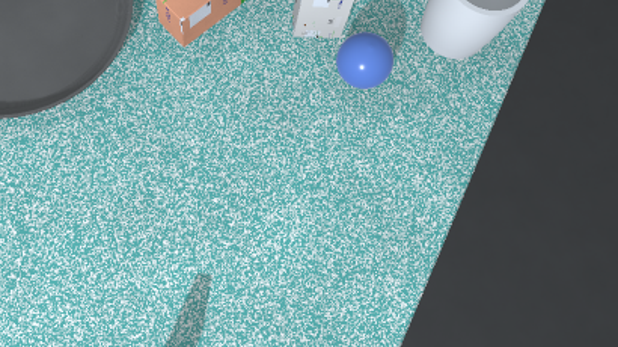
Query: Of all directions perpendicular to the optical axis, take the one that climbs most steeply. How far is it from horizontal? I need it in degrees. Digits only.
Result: 19
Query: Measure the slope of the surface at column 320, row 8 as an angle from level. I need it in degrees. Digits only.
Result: 90
